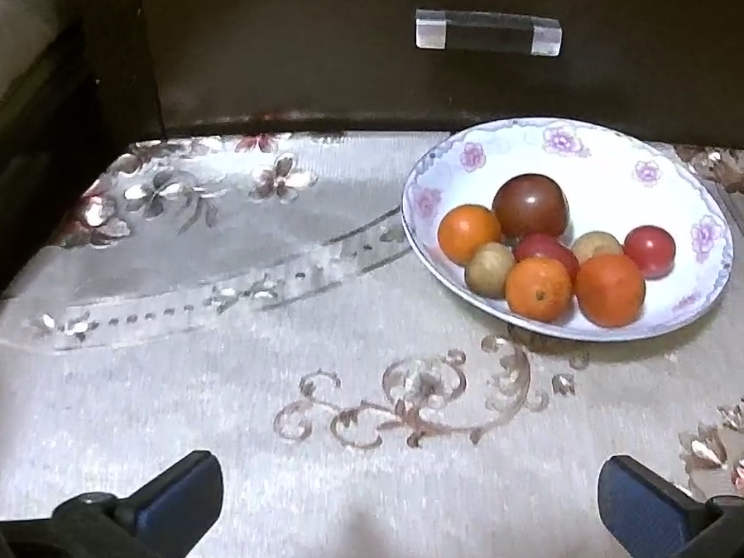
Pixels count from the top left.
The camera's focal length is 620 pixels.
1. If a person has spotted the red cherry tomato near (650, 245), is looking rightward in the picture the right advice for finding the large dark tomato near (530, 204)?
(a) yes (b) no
(b)
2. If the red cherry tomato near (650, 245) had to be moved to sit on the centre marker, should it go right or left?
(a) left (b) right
(a)
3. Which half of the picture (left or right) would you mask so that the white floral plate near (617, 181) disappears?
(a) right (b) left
(a)
